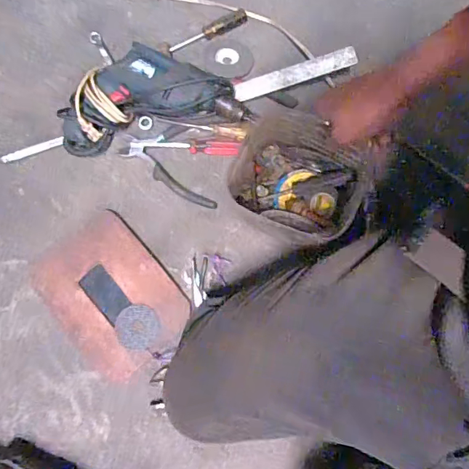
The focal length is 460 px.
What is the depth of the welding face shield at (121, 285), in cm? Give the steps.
Edges: (58, 244), (151, 363)
Actual size ≈ 22.4 cm
Size in the image = √((151 - 58)² + (363 - 244)²) = 151 px
Distance = focal length · actual size / size in the image = 460 · 22.4 / 151 = 68.2 cm
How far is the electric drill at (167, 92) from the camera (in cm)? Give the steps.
Edges: (59, 118), (229, 80)
Actual size ≈ 26.9 cm
Size in the image = √((229 - 59)² + (118 - 80)²) = 174 px
Distance = focal length · actual size / size in the image = 460 · 26.9 / 174 = 71.1 cm
